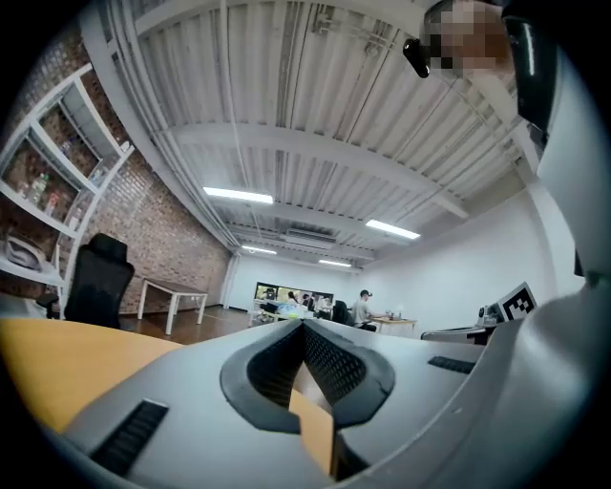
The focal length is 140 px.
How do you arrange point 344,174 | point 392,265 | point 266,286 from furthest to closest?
1. point 266,286
2. point 392,265
3. point 344,174

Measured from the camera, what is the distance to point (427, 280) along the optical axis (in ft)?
9.62

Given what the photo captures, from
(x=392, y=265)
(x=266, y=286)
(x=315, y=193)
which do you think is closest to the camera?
(x=315, y=193)

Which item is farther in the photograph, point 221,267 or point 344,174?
point 221,267

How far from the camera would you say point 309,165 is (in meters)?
2.14

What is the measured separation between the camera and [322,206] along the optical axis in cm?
316.6

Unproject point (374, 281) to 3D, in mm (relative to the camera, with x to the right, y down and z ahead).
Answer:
(2541, 1475, 5081)

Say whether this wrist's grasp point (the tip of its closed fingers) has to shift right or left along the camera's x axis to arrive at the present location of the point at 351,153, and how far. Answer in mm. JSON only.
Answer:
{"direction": "right", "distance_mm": 561}

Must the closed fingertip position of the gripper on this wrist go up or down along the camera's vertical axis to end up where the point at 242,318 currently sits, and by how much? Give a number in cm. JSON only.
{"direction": "down", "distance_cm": 237.0}

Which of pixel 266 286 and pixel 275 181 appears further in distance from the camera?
pixel 266 286

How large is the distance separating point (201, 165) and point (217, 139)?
115.4cm

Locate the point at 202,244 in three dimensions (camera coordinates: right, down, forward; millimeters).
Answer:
(-3004, 75, 3622)

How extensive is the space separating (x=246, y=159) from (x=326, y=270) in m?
4.73

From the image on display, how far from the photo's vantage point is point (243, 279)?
5.21 metres

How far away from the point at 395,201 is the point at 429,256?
5.959 feet

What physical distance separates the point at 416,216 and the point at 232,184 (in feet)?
13.72

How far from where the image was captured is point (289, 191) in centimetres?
280.1

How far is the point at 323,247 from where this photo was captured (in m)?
4.54

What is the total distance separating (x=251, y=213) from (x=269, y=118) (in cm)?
267.9

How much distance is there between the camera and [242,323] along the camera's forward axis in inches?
140.93

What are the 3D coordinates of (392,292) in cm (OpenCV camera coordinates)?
(268.9, 159.2, 403.8)

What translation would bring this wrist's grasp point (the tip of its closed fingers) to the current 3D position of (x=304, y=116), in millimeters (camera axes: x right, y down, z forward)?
(-50, -1567, 1292)

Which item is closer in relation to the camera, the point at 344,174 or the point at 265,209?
the point at 344,174

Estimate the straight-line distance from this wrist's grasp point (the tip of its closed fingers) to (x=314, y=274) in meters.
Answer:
5.64

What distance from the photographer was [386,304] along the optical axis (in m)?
4.20

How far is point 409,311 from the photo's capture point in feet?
10.61

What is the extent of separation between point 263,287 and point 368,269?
14.019ft
